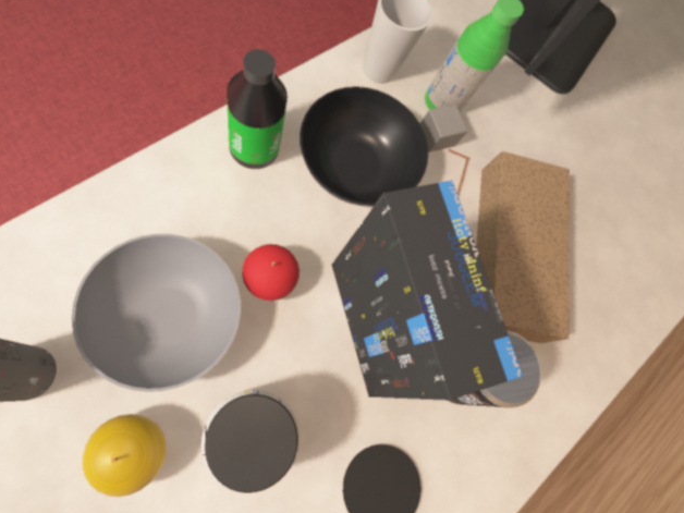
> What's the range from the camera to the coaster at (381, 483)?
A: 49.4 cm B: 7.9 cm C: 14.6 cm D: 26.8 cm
A
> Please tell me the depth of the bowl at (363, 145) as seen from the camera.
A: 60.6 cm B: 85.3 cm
A
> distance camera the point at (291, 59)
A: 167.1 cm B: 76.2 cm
A
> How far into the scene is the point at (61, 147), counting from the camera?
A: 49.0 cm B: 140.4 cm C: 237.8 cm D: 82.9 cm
B
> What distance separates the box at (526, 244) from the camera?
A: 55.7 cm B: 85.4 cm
A
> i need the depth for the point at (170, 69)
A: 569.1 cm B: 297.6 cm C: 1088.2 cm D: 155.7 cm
D
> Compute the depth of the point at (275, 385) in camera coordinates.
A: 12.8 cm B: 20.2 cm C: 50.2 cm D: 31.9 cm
C
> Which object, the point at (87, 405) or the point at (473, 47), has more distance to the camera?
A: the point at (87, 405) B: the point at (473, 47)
B
